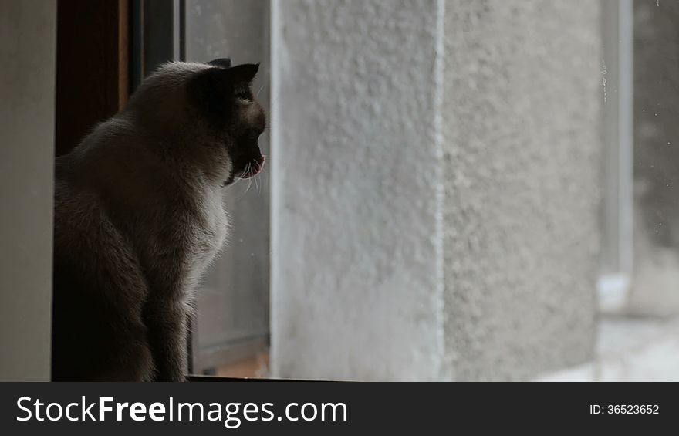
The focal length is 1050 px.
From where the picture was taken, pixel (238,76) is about 114 centimetres away.
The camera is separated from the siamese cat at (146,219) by 111 centimetres.
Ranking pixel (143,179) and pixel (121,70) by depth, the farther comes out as pixel (121,70).
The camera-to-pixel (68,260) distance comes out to 109 centimetres.
